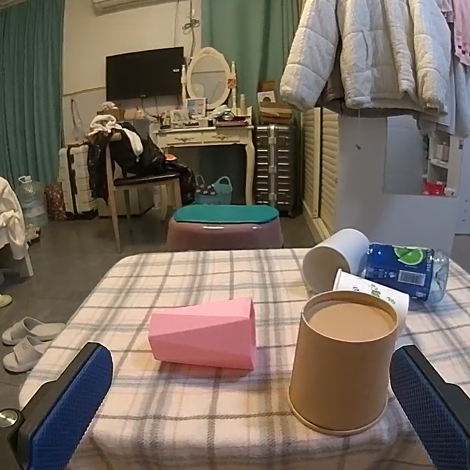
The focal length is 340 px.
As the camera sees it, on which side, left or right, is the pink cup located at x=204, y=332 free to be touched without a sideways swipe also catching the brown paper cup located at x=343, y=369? left
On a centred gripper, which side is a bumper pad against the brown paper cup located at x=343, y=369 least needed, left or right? left
